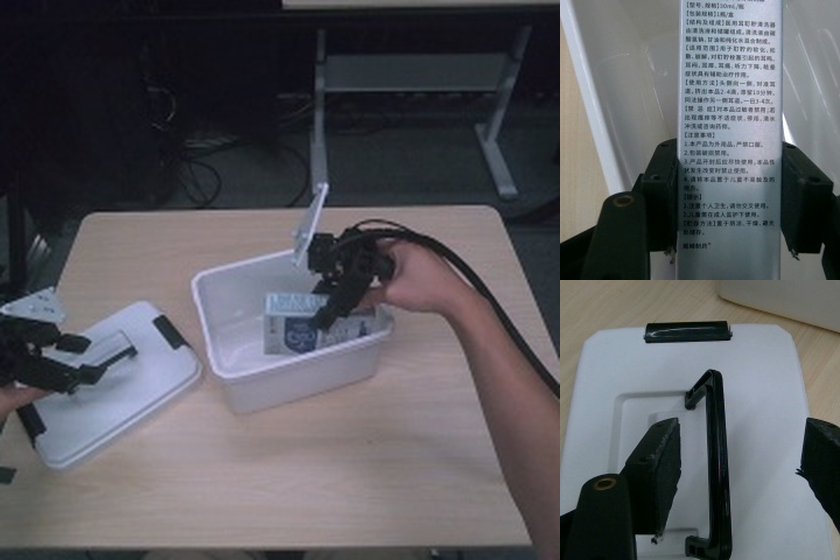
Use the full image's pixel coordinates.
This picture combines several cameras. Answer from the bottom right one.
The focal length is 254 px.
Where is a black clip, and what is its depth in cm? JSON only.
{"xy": [687, 332], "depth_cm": 20.2}
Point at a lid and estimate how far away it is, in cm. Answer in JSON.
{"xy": [764, 367], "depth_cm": 19.6}
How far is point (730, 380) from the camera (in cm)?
19.3
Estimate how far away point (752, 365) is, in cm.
19.7
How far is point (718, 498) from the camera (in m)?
0.12
